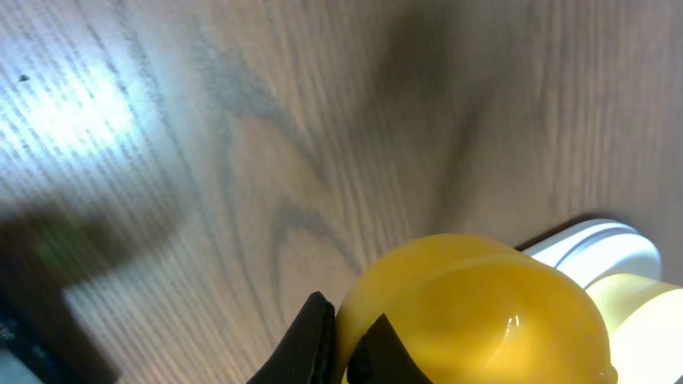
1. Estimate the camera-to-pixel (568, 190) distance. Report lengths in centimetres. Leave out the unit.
31.2
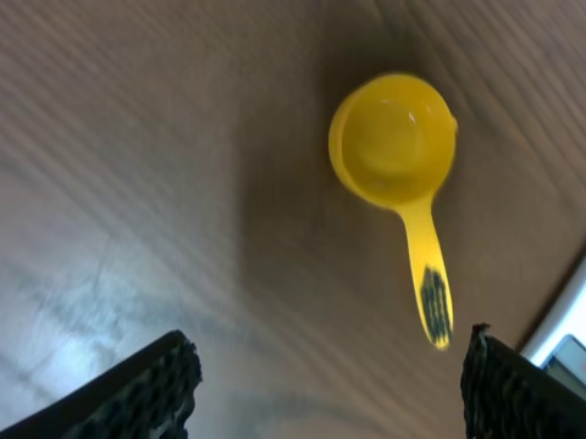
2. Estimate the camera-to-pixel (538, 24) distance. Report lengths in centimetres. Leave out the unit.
24.0
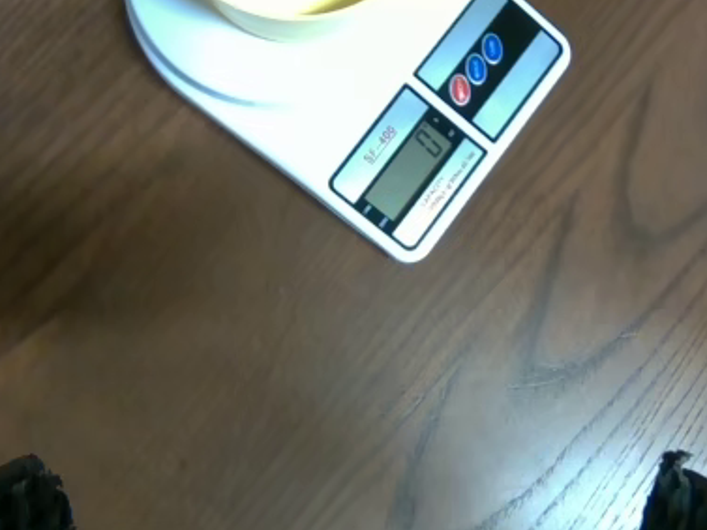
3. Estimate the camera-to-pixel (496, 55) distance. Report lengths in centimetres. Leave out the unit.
32.1
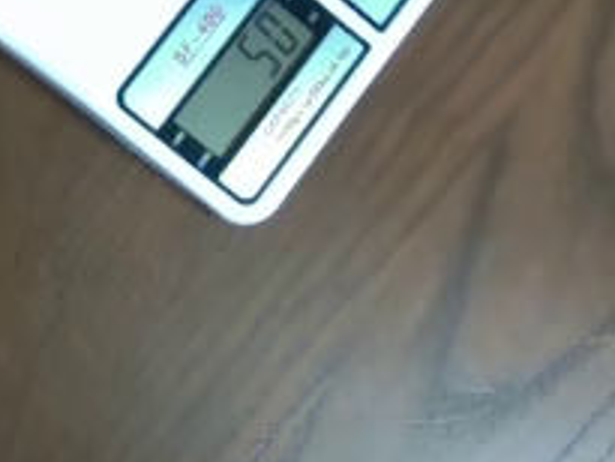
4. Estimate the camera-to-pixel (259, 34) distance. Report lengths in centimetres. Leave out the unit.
31.3
